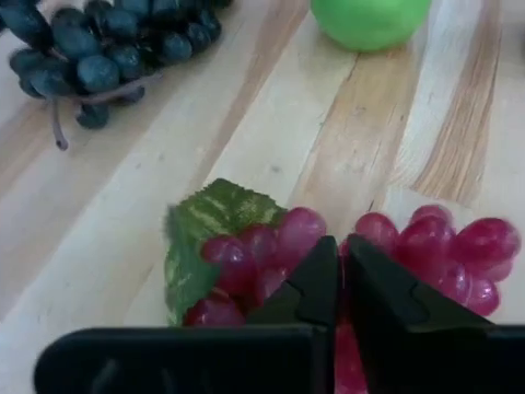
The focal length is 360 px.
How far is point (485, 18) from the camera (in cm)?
24.5
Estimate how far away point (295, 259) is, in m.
0.118
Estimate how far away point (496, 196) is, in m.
0.172
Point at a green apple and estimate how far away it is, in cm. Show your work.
Pixel: (371, 25)
Endpoints: (319, 25), (419, 25)
Apparent size = 419 - 319 = 100 px
True size ≈ 5.7 cm
Distance = focal length * true size / apparent size = 360 * 5.7 / 100 = 20.5 cm
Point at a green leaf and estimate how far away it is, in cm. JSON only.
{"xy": [226, 207], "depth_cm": 13.1}
